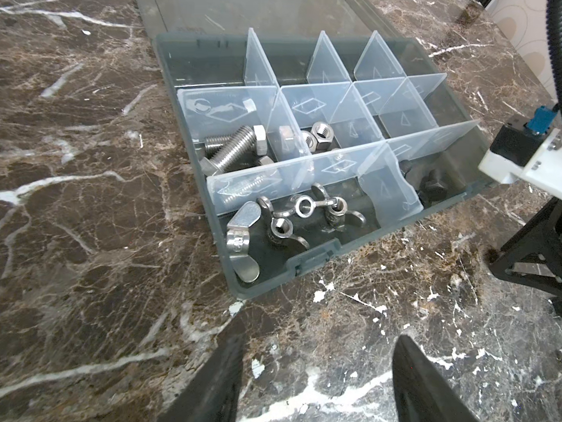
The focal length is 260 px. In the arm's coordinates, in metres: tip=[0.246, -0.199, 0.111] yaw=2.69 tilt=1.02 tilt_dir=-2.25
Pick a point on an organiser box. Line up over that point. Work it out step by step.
Organiser box: pixel (264, 288)
Where the gripper would land: (265, 354)
Gap right in the picture ~ -0.012 m
Gap up in the picture ~ 0.031 m
Picture right, in the arm's axes = (cos(yaw), sin(yaw)) = (cos(2.69), sin(2.69)) = (-0.900, 0.436)
Picture up, in the arm's axes = (-sin(yaw), cos(yaw)) = (-0.436, -0.900)
Move = gap right * picture right + gap up * picture up = -0.012 * (-0.900, 0.436) + 0.031 * (-0.436, -0.900) = (-0.003, -0.033) m
New position = tip + move = (0.246, -0.199) + (-0.003, -0.033) = (0.243, -0.232) m
Length of the move = sqrt((-0.003)**2 + (-0.033)**2) = 0.033 m
Lined up before the move (within 0.02 m)? 0.033 >= 0.02, so no
